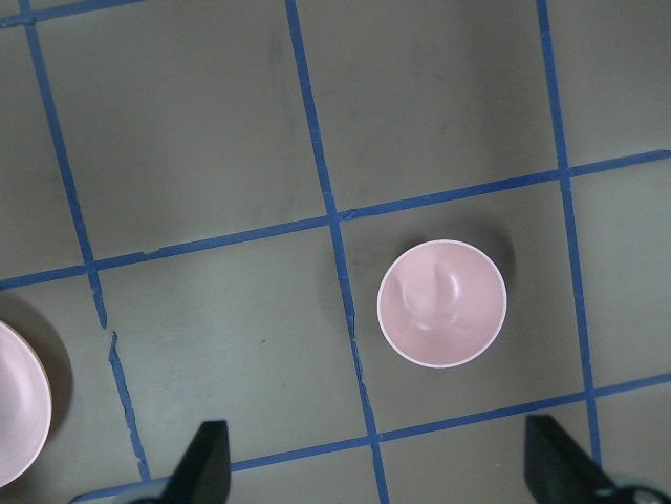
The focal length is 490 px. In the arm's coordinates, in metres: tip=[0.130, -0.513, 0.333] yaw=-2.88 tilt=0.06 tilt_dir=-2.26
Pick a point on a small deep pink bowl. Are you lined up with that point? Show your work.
Small deep pink bowl: at (441, 296)
Where the gripper would land: (337, 287)
Offset right in the picture ~ 0.105 m
Offset up in the picture ~ -0.011 m
Picture right, in the arm's axes = (cos(yaw), sin(yaw)) = (cos(-2.88), sin(-2.88)) = (-0.966, -0.259)
Picture up, in the arm's axes = (-sin(yaw), cos(yaw)) = (0.259, -0.966)
Move = offset right * picture right + offset up * picture up = 0.105 * (-0.966, -0.259) + (-0.011) * (0.259, -0.966) = (-0.104, -0.017) m
Goal = tip + move = (0.130, -0.513) + (-0.104, -0.017) = (0.026, -0.530) m
Length of the move = sqrt((-0.104)**2 + (-0.017)**2) = 0.105 m
Lined up (within 0.02 m)? 0.105 >= 0.02, so no
